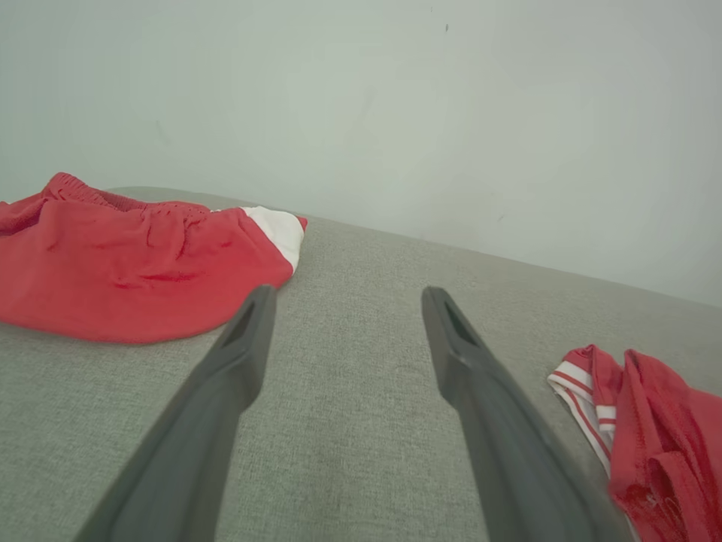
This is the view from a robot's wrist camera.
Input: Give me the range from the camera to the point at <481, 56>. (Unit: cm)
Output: The point at <481, 56> is at a depth of 53.4 centimeters.
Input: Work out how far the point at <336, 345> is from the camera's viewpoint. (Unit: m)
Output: The point at <336, 345> lies at roughly 0.253 meters from the camera.
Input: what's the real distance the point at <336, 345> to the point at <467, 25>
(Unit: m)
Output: Straight-line distance, the point at <336, 345> to the point at <467, 25>: 0.499 meters.
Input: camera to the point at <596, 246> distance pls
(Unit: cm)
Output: The range from the camera to the point at <596, 246> is 66.6 centimeters.
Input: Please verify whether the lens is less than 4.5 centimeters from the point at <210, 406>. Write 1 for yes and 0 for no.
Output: 0
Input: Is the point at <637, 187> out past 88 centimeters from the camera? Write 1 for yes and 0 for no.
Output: 0
